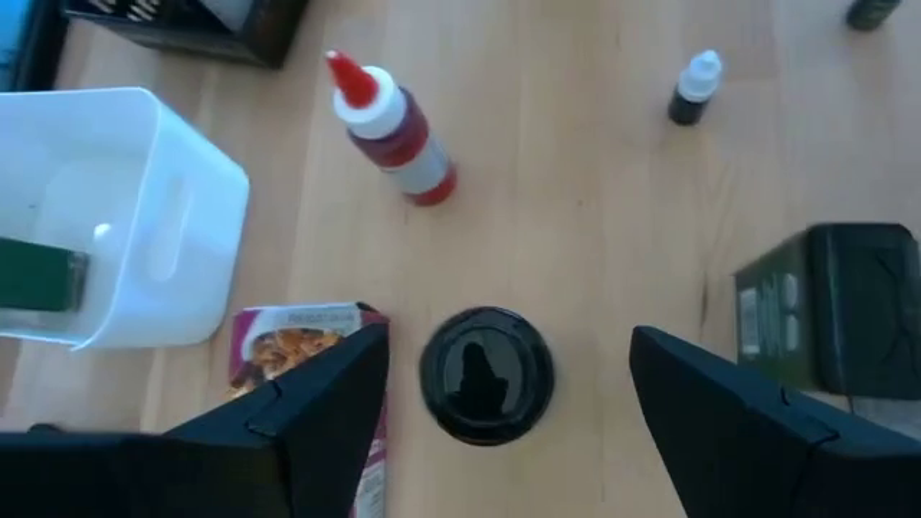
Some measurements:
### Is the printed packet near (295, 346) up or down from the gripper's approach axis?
down

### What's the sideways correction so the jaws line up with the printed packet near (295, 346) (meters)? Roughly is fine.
left 0.10

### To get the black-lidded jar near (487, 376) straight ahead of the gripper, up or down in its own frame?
down

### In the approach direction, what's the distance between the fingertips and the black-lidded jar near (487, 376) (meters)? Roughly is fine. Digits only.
0.03

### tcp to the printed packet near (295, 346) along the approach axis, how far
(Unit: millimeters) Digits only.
111

